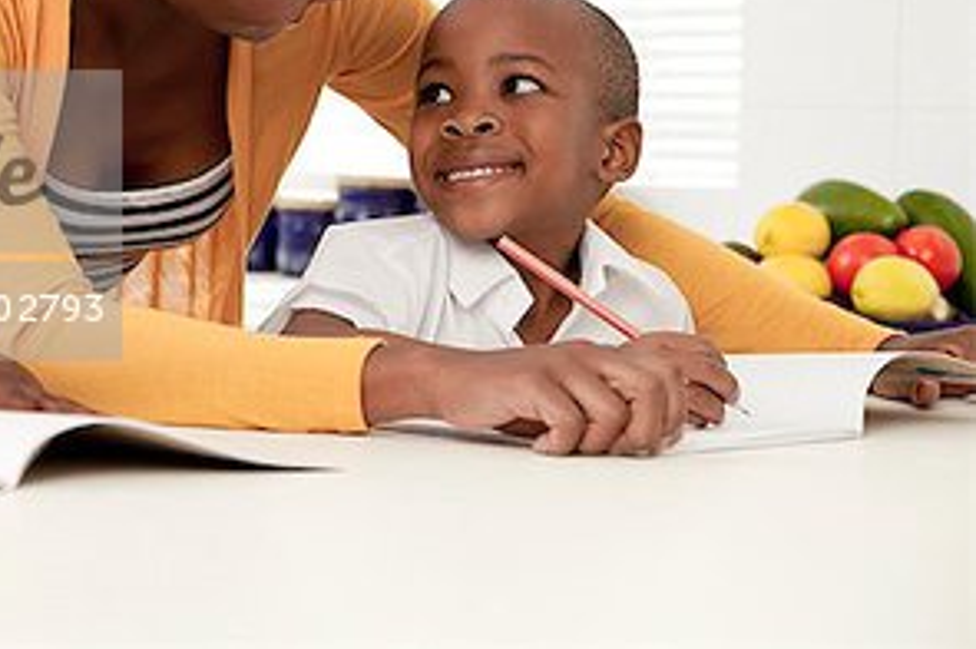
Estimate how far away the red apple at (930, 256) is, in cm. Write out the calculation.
Edge pixels: (902, 229), (959, 280)
Physical span: about 6.8 cm
Apparent span = sqrt((959 - 902)^2 + (280 - 229)^2) = 76 px
Focal length: about 3590 px
Depth = focal length * physical span / apparent span = 3590 * 6.8 / 76 = 321.2 cm
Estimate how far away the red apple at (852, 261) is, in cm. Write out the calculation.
Edge pixels: (833, 289), (894, 242)
Physical span: about 6.9 cm
Apparent span = sqrt((894 - 833)^2 + (289 - 242)^2) = 77 px
Depth = focal length * physical span / apparent span = 3590 * 6.9 / 77 = 321.7 cm
